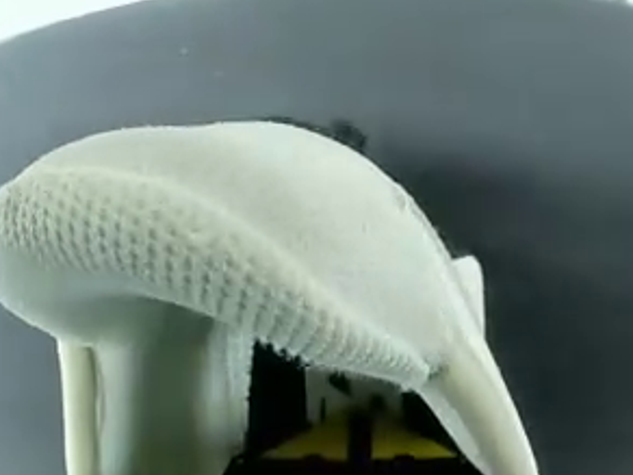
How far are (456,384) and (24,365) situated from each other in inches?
7.26

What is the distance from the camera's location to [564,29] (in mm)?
144

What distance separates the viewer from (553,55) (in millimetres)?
143

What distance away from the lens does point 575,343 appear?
0.413ft

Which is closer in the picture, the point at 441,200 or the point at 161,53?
the point at 441,200

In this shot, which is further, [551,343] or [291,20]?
[291,20]

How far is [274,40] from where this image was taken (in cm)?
16.8

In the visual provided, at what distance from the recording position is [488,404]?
0.254 feet

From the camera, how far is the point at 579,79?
5.49 inches

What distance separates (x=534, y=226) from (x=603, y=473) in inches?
3.50

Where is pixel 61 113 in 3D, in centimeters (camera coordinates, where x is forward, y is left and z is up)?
(18.7, 12.1, 5.7)

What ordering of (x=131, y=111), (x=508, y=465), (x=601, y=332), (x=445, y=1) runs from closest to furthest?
(x=508, y=465), (x=601, y=332), (x=445, y=1), (x=131, y=111)

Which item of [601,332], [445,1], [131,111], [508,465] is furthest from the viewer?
[131,111]

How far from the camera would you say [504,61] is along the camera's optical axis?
0.481ft

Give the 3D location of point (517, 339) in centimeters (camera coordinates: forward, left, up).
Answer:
(13.0, -6.2, -3.2)

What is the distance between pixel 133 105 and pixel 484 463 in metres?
0.178

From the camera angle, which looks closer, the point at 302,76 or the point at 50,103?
the point at 302,76

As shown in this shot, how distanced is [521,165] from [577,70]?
0.047m

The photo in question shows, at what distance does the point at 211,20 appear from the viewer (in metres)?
0.177

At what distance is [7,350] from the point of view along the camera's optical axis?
17.3cm

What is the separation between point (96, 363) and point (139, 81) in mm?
135

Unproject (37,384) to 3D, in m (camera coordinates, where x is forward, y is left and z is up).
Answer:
(0.166, 0.123, -0.063)
